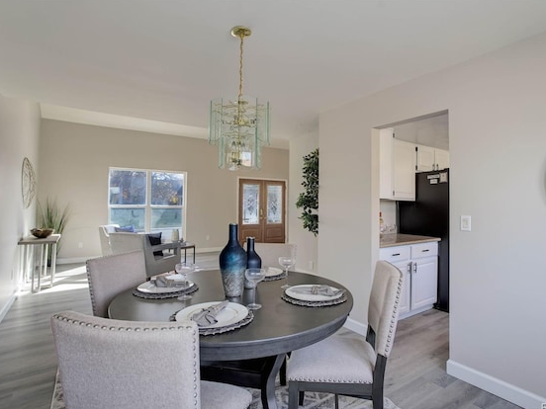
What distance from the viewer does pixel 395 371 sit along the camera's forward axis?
91.2 inches

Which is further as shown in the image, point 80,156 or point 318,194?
point 80,156

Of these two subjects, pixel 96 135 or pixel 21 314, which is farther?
pixel 96 135

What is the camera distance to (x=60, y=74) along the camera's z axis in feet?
9.06

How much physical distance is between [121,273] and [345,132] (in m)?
2.46

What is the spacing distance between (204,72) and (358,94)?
1446mm

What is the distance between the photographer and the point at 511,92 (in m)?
1.98

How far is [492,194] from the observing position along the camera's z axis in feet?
6.80

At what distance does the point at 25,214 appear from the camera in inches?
198

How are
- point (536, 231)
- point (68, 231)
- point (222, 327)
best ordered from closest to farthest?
point (222, 327)
point (536, 231)
point (68, 231)

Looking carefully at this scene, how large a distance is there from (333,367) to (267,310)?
0.42 m

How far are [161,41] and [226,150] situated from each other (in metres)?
0.82

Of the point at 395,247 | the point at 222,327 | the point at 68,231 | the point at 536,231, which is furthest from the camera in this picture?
the point at 68,231

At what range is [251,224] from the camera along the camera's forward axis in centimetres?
855

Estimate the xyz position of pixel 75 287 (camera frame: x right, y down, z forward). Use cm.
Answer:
(-289, 123, 477)

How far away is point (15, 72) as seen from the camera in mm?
2781

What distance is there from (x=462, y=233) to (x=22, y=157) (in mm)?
5554

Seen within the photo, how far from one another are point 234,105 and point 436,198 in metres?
2.72

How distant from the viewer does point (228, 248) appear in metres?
1.67

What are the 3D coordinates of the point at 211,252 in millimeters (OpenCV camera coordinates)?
(-1524, 1194, 7915)

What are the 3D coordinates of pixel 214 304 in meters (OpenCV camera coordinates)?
(-0.27, 0.47, 1.48)

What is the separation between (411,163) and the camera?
3.88 m

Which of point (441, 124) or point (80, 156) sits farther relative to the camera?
point (80, 156)
